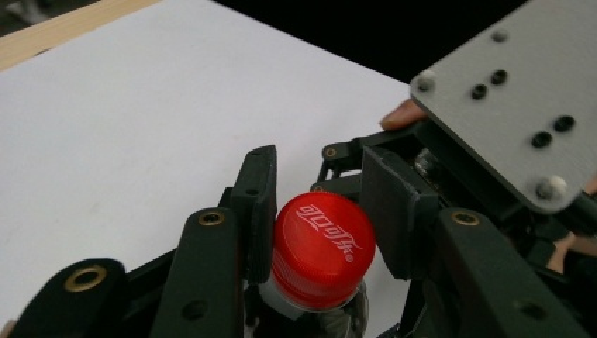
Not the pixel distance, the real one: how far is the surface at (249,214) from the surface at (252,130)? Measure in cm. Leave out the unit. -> 28.7
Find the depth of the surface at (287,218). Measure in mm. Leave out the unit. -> 96
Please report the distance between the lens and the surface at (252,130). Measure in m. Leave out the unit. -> 0.358
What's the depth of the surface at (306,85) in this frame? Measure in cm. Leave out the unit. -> 42.8
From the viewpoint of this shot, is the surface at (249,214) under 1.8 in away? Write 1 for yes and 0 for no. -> 0
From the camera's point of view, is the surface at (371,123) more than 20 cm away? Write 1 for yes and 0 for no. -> 1
